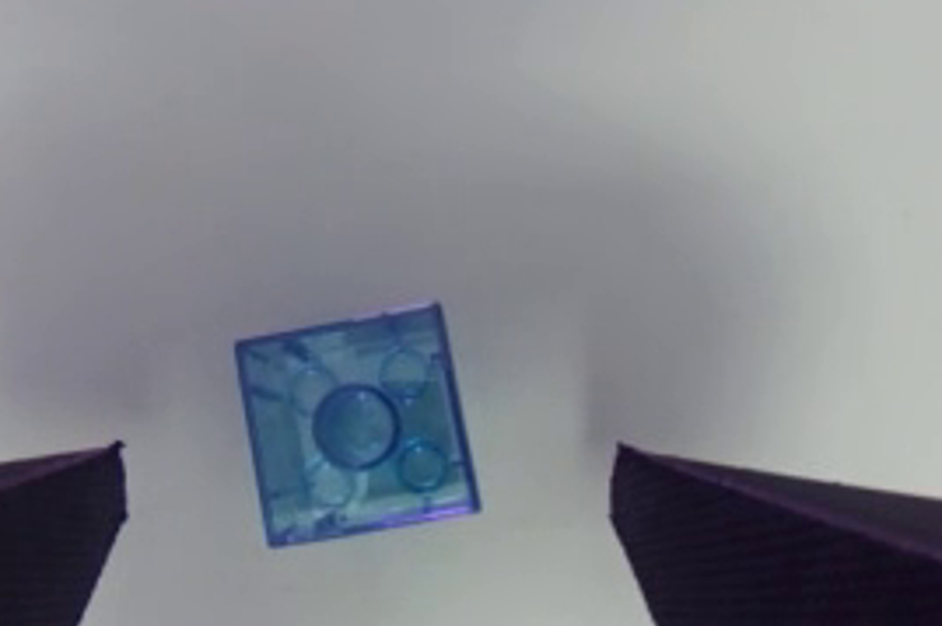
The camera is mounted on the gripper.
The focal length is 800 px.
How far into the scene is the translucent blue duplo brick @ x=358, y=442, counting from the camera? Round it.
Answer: 5 inches.
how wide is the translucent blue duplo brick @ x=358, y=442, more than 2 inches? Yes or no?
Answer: No.
